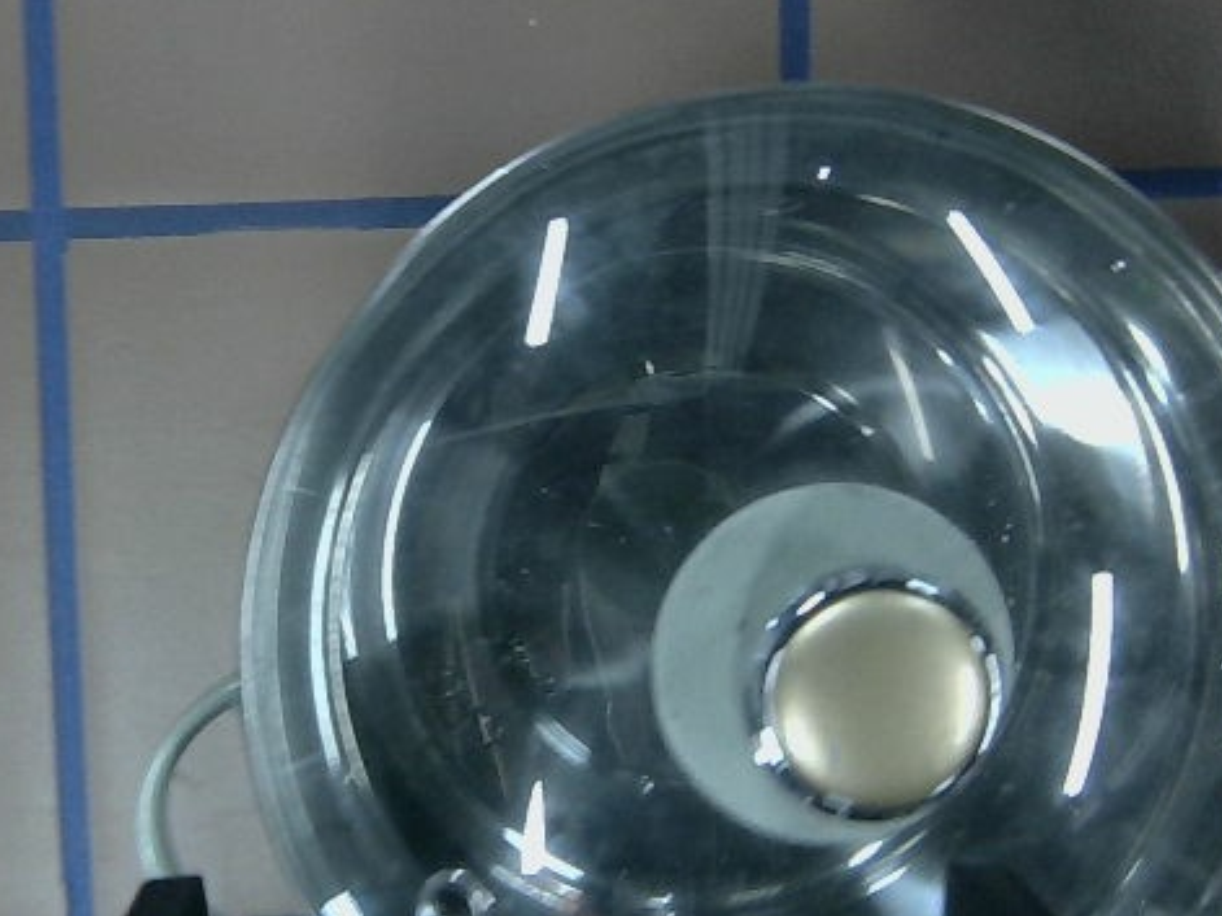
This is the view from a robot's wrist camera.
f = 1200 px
The pale round knob located at <878, 686> has a depth from the camera of 8 in.
